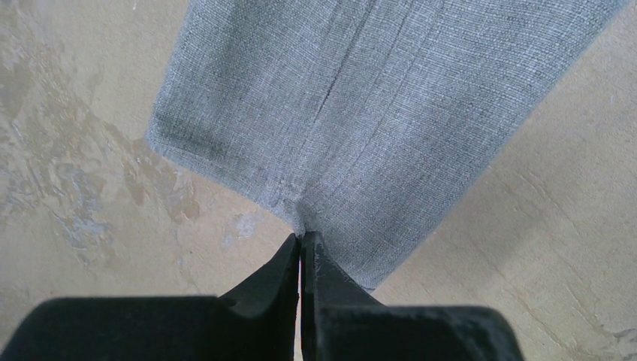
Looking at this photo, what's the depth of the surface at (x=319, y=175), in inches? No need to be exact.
7 inches.
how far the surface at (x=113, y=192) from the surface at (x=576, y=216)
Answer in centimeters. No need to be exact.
27 centimeters.
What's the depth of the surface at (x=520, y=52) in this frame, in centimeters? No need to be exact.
13 centimeters.
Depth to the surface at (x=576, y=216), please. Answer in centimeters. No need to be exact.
16 centimeters.
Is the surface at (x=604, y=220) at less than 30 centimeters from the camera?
Yes.
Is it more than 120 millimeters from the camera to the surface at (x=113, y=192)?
Yes.
